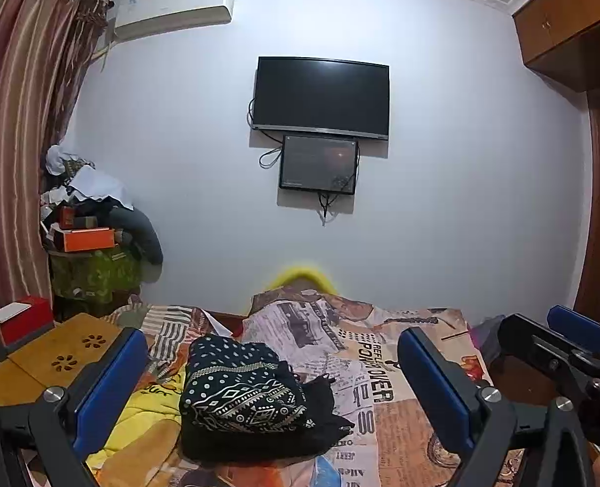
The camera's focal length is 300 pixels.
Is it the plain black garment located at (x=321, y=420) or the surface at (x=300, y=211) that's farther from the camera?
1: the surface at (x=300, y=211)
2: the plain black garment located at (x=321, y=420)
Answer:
1
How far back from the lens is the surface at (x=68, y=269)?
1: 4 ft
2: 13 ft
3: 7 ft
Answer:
1
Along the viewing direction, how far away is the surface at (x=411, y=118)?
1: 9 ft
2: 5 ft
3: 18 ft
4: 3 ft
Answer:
2
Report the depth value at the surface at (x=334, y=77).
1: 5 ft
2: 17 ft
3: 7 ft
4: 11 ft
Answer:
1
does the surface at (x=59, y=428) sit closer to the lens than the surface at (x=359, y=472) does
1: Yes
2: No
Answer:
1
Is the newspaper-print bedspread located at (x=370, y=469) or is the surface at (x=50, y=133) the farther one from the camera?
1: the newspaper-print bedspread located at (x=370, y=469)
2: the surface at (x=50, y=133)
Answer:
2
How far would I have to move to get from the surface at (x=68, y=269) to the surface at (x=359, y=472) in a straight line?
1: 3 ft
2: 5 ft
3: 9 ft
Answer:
2
